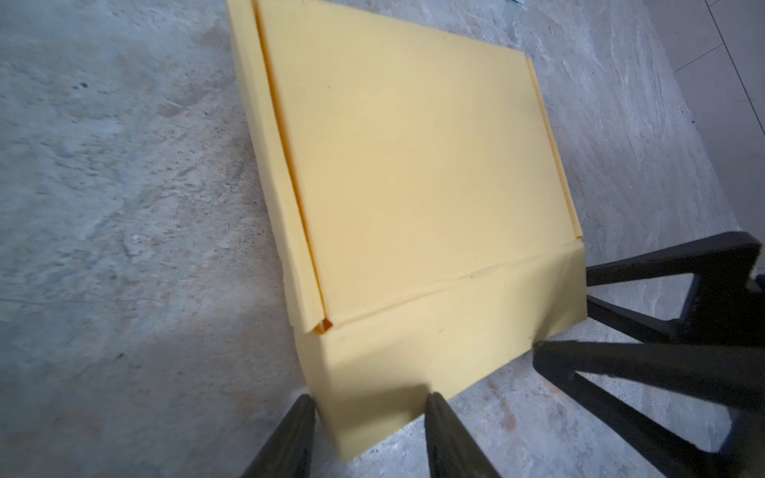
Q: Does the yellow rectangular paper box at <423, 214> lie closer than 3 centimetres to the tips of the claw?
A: nope
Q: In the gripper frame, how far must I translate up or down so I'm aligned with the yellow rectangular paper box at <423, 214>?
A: 5.4 centimetres up
